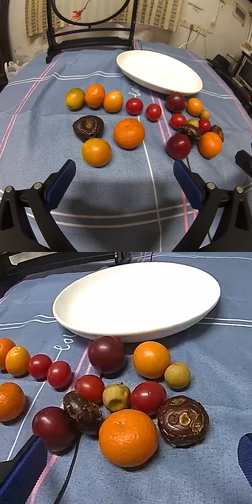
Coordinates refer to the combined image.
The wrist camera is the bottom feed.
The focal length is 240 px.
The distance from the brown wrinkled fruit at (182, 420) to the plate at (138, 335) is 11.3 centimeters.
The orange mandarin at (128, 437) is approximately 4.5 centimeters in width.
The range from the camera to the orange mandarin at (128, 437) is 16.2 centimeters.
